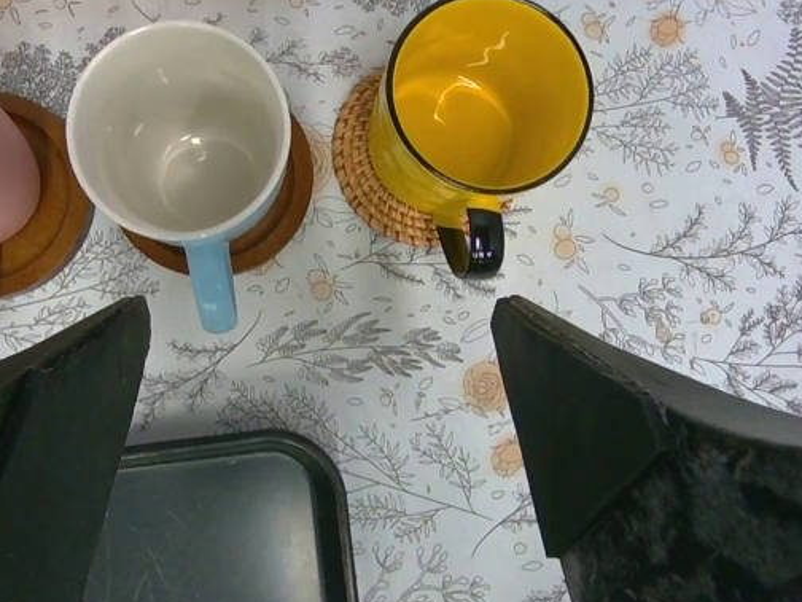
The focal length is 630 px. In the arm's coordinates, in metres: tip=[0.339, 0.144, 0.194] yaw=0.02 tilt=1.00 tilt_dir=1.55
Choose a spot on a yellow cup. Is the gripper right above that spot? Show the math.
Yellow cup: at (486, 94)
Spot straight below the gripper: (305, 314)
Gap right in the image ≈ 0.098 m
Gap up in the image ≈ 0.118 m
Image right, in the arm's axes = (cos(yaw), sin(yaw)) = (cos(0.02), sin(0.02)) = (1.000, 0.020)
Image up, in the arm's axes = (-sin(yaw), cos(yaw)) = (-0.020, 1.000)
Move = gap right × image right + gap up × image up = 0.098 × (1.000, 0.020) + 0.118 × (-0.020, 1.000) = (0.096, 0.120) m
Goal = tip + move = (0.339, 0.144) + (0.096, 0.120) = (0.435, 0.264) m
Length of the move = √(0.096² + 0.120²) = 0.154 m
Lined up (within 0.02 m)? 0.154 ≥ 0.02, so no
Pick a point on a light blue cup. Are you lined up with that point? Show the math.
Light blue cup: at (179, 139)
Spot straight below the gripper: (305, 314)
Gap right in the image ≈ -0.066 m
Gap up in the image ≈ 0.091 m
Image right, in the arm's axes = (cos(yaw), sin(yaw)) = (cos(0.02), sin(0.02)) = (1.000, 0.020)
Image up, in the arm's axes = (-sin(yaw), cos(yaw)) = (-0.020, 1.000)
Move = gap right × image right + gap up × image up = -0.066 × (1.000, 0.020) + 0.091 × (-0.020, 1.000) = (-0.068, 0.090) m
Goal = tip + move = (0.339, 0.144) + (-0.068, 0.090) = (0.271, 0.234) m
Length of the move = √((-0.068)² + 0.090²) = 0.113 m
Lined up (within 0.02 m)? 0.113 ≥ 0.02, so no
